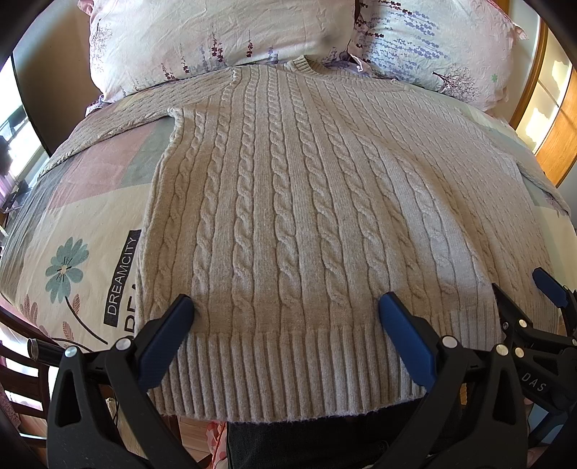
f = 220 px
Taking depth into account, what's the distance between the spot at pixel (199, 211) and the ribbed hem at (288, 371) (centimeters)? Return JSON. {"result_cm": 10.4}
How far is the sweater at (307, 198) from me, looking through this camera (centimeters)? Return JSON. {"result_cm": 13.5}
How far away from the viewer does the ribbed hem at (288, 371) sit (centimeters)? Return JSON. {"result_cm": 8.7}
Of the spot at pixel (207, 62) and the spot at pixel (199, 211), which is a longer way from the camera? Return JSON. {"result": "spot at pixel (207, 62)"}
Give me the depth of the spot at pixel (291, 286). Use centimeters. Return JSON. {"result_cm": 10.7}
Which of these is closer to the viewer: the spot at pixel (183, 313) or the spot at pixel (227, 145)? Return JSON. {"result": "spot at pixel (183, 313)"}
